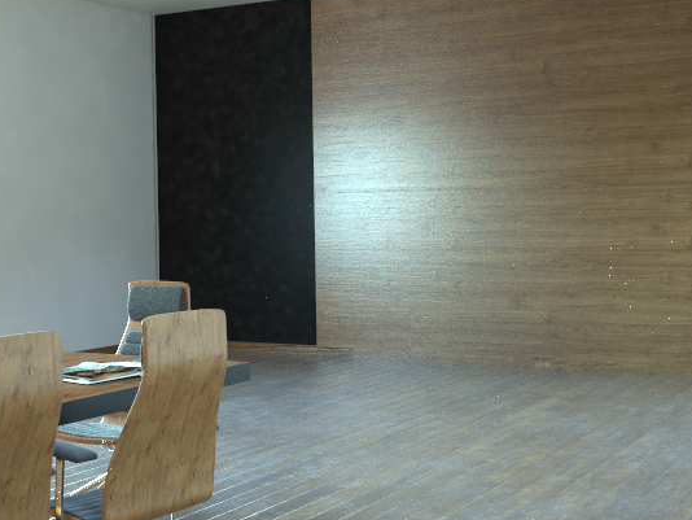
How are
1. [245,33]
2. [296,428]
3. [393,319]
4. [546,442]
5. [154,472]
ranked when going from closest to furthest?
[154,472] → [546,442] → [296,428] → [393,319] → [245,33]

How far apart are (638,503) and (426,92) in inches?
240

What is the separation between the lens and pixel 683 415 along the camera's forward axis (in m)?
8.10

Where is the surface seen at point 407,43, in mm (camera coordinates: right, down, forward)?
(601, -2114, 11161)

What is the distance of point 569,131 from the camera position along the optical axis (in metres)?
10.4

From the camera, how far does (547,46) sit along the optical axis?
34.4ft

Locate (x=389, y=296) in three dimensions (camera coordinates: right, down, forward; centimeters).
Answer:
(43, 36, 1138)

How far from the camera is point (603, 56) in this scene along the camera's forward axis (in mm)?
10229

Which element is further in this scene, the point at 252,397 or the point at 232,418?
the point at 252,397

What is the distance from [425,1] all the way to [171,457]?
25.5 feet

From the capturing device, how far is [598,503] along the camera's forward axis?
5716mm

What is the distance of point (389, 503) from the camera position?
5779 mm

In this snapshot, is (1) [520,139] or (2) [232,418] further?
(1) [520,139]

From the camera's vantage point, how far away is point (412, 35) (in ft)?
36.5

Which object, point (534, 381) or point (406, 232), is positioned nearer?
point (534, 381)

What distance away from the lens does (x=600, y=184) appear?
405 inches

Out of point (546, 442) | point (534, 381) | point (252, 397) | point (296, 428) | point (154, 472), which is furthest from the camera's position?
point (534, 381)

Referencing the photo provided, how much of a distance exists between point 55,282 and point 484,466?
20.3 feet

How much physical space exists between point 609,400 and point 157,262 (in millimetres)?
5867

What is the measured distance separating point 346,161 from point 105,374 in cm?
707

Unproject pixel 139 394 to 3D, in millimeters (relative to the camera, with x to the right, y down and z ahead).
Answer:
(-693, 451, 3857)

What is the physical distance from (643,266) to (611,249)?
32 centimetres

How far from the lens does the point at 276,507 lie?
5.74m
